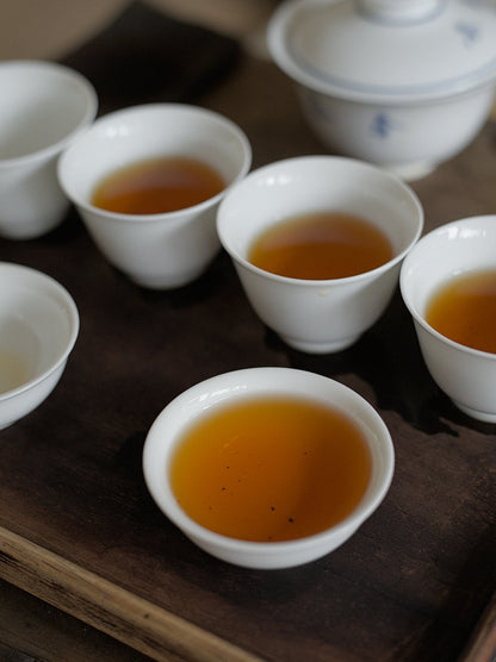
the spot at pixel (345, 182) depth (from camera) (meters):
0.450
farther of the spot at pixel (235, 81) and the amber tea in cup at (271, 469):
spot at pixel (235, 81)
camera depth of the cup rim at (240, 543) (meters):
0.342
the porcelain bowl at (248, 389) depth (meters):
0.390
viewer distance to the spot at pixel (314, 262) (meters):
0.437
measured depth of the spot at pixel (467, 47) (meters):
0.466
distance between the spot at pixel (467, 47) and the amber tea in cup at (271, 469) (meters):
0.183
